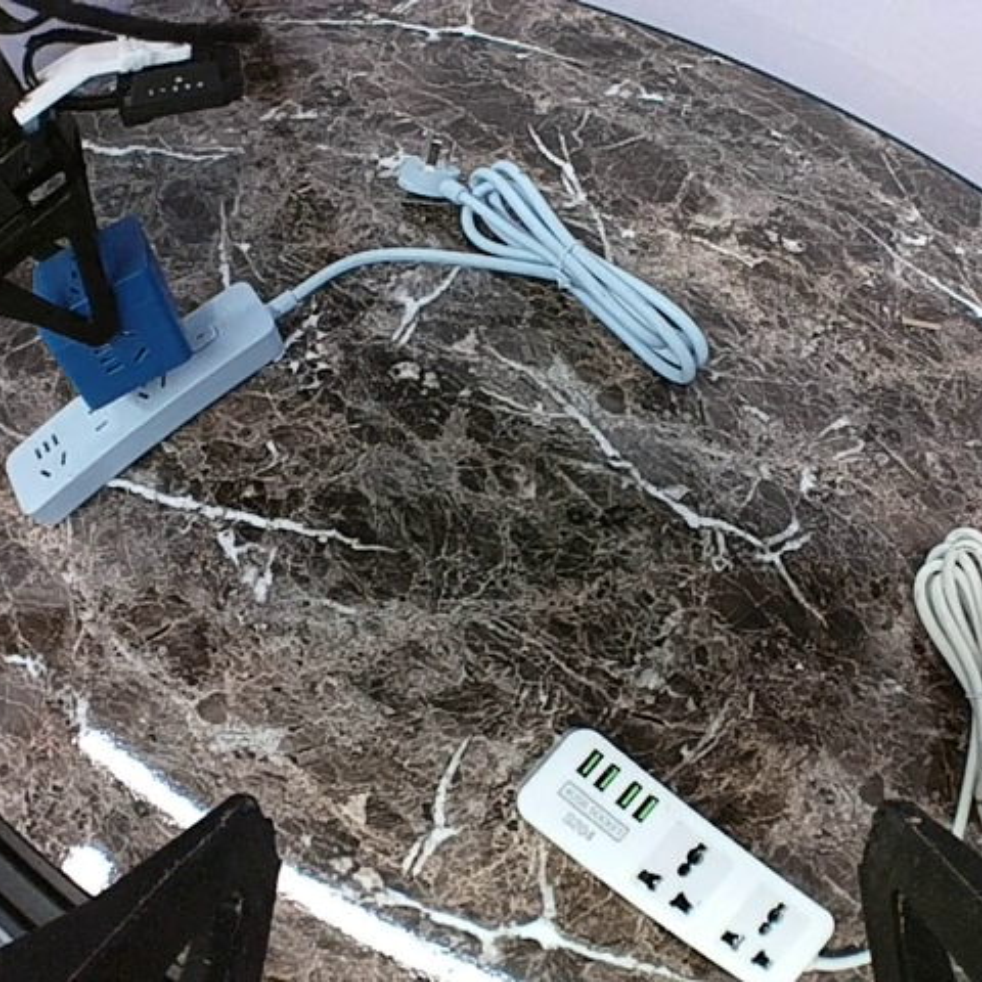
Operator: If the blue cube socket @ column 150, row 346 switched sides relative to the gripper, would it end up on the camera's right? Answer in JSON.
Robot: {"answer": "yes"}
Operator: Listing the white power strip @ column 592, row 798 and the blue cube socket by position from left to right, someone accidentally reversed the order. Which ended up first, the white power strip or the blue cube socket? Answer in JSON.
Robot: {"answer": "the white power strip"}
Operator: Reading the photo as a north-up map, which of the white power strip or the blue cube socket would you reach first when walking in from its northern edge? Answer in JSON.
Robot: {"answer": "the blue cube socket"}
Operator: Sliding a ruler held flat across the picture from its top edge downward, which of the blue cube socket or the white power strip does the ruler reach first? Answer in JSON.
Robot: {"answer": "the blue cube socket"}
